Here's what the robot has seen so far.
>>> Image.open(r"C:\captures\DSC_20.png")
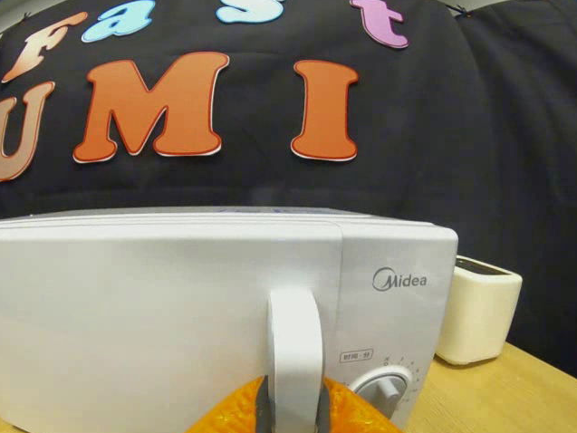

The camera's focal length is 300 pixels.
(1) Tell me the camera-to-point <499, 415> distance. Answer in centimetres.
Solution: 19.9 cm.
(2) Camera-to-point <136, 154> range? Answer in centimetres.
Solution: 57.7 cm.
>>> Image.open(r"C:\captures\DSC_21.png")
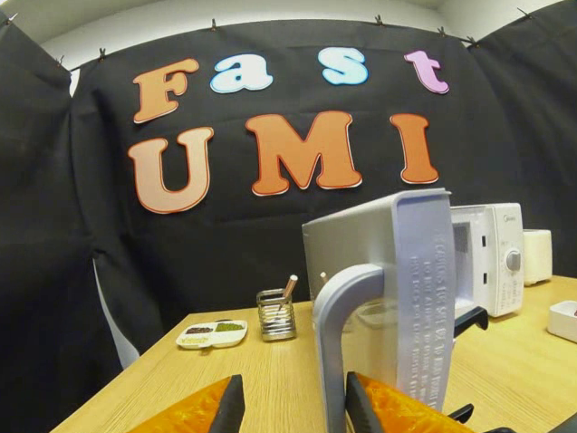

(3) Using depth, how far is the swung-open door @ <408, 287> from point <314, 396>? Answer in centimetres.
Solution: 31.0 cm.
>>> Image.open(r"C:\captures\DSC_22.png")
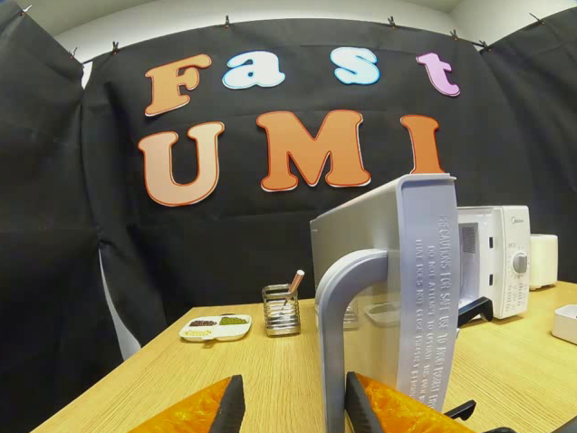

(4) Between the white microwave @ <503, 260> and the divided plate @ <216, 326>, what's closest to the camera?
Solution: The white microwave.
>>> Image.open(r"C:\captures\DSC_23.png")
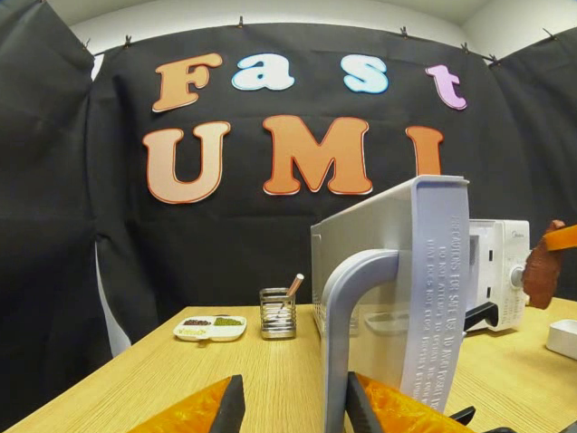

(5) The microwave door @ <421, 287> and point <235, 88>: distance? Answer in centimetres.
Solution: 104.9 cm.
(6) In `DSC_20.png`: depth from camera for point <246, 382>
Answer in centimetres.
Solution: 13.3 cm.
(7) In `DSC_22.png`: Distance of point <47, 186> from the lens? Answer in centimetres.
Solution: 68.3 cm.
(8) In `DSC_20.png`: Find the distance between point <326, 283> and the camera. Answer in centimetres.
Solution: 13.8 cm.
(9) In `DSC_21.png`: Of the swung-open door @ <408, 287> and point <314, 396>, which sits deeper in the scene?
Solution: Point <314, 396>.
